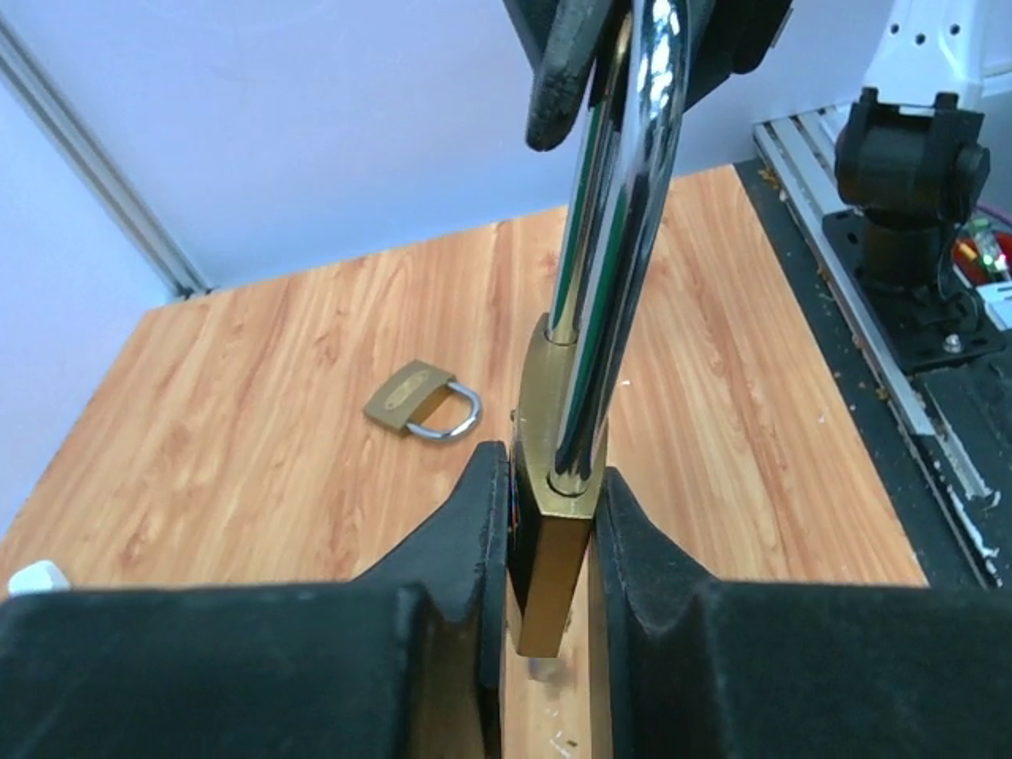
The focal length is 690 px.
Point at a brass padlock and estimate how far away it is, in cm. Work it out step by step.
Position in the image: (411, 394)
Edge pixels: (411, 432), (443, 370)
Size in the image = sqrt((443 - 411)**2 + (432 - 370)**2) = 70 px
Real size ~ 6.0 cm
Depth = focal length * real size / size in the image = 690 * 6.0 / 70 = 59.1 cm
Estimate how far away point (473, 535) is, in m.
0.091
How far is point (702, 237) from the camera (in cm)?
64.1
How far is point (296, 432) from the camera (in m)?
0.589
